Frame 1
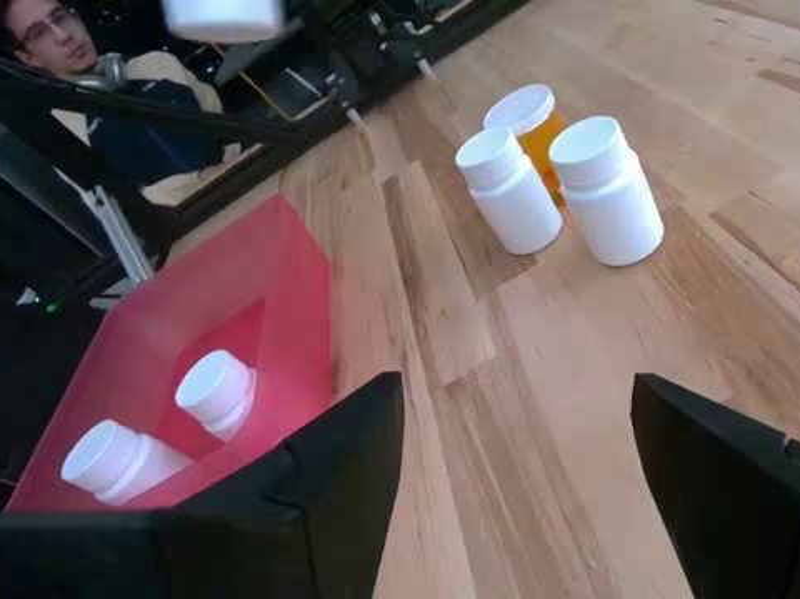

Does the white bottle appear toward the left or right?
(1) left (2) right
2

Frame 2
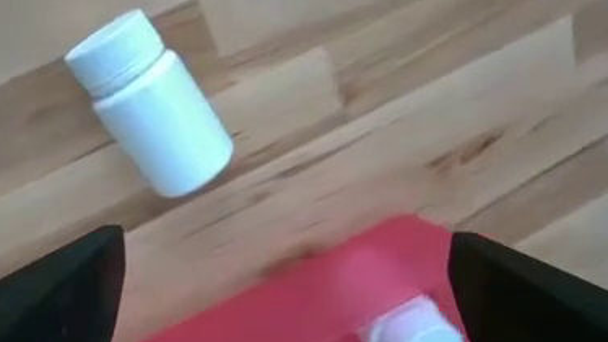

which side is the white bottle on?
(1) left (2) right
1

